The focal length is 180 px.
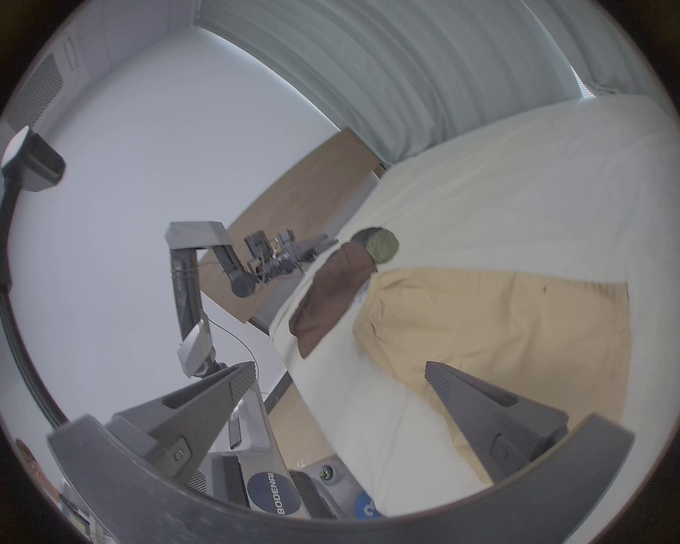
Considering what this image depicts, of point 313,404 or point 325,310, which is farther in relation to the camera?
point 325,310

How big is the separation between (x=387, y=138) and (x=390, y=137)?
0.090 feet

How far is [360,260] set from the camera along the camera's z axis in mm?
610

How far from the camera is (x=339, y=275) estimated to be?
2.007ft

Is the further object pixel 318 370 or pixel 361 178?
pixel 361 178

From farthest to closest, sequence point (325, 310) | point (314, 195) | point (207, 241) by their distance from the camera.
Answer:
point (314, 195) > point (325, 310) > point (207, 241)

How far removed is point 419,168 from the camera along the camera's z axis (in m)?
0.875

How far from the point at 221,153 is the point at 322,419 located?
1341 mm

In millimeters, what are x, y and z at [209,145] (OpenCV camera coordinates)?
(-781, -768, 819)

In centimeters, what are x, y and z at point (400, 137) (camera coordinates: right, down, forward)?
(43.2, -94.0, 106.0)

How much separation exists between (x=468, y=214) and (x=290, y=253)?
0.473 meters

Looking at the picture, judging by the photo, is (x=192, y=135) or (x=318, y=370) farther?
(x=192, y=135)

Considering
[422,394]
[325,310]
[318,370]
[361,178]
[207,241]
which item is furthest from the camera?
[361,178]

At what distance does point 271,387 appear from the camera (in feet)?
3.400

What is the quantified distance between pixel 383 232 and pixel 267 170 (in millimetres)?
866

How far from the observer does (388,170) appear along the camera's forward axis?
1.274 metres

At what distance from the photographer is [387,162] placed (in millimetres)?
1288

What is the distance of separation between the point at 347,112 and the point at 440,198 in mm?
1110

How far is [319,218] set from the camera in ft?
3.612

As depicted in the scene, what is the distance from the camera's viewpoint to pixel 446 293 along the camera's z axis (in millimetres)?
312

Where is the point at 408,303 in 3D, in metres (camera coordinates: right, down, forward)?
(0.147, 0.066, 0.370)

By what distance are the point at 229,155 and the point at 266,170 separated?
0.828ft

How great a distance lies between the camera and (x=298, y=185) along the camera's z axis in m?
1.046
